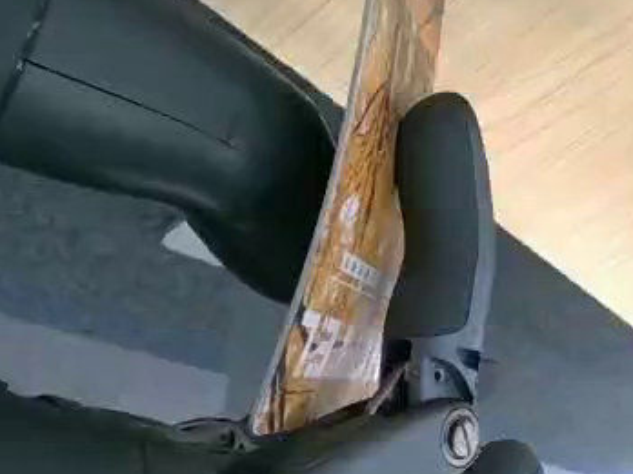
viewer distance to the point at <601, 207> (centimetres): 31.5
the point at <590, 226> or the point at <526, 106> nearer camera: point at <526, 106>
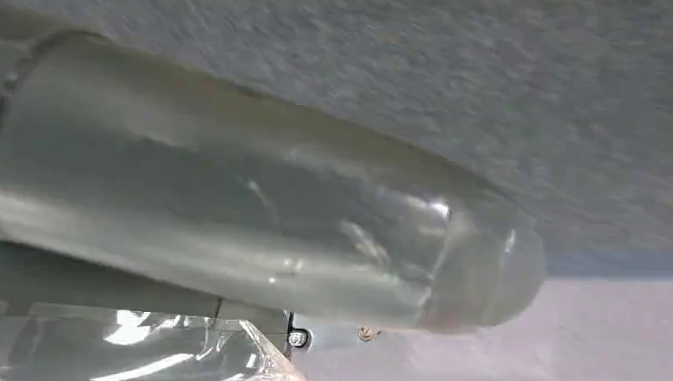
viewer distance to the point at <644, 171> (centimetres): 87.0
